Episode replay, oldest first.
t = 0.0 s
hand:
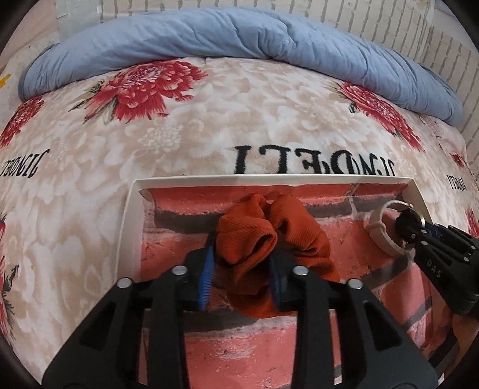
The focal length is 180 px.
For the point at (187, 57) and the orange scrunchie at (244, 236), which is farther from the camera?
the point at (187, 57)
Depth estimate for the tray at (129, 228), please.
0.112 meters
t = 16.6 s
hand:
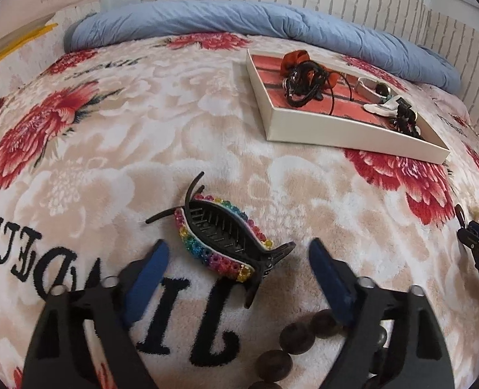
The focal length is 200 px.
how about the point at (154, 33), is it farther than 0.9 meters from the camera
no
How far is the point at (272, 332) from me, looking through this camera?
0.095 meters
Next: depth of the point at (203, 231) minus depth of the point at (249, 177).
-0.048 meters
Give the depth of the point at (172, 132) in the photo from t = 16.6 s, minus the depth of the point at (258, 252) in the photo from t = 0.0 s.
0.090 meters
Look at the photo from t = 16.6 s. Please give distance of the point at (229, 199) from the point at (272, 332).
0.094 meters
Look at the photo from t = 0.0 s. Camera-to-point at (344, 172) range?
0.195 meters
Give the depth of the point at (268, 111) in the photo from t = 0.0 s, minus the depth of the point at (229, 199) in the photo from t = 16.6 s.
0.104 meters
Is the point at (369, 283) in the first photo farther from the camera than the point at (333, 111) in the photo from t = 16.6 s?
no
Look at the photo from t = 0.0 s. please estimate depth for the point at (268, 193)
0.154 meters
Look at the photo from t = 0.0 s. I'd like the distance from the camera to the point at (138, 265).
0.116 meters
